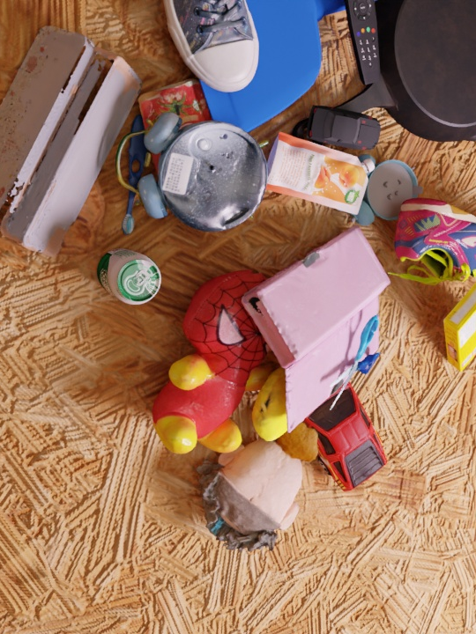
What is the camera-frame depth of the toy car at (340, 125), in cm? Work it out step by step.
Edge pixels: (308, 120), (380, 133)
Physical size across the view ≈ 8.5 cm
Size in the image = sqrt((380 - 308)^2 + (133 - 120)^2) = 73 px
Focal length ≈ 810 px
Depth = focal length * physical size / size in the image = 810 * 8.5 / 73 = 94.3 cm
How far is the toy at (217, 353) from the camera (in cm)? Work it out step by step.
Edge pixels: (250, 270), (186, 453)
Physical size across the view ≈ 21.8 cm
Size in the image = sqrt((250 - 186)^2 + (453 - 270)^2) = 194 px
Depth = focal length * physical size / size in the image = 810 * 21.8 / 194 = 91.0 cm
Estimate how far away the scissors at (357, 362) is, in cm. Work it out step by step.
Edge pixels: (379, 320), (330, 409)
Physical size across the view ≈ 12.2 cm
Size in the image = sqrt((379 - 330)^2 + (409 - 320)^2) = 102 px
Depth = focal length * physical size / size in the image = 810 * 12.2 / 102 = 96.9 cm
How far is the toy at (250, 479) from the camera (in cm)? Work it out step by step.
Edge pixels: (257, 440), (257, 549)
Physical size across the view ≈ 13.2 cm
Size in the image = 549 - 440 = 109 px
Depth = focal length * physical size / size in the image = 810 * 13.2 / 109 = 98.1 cm
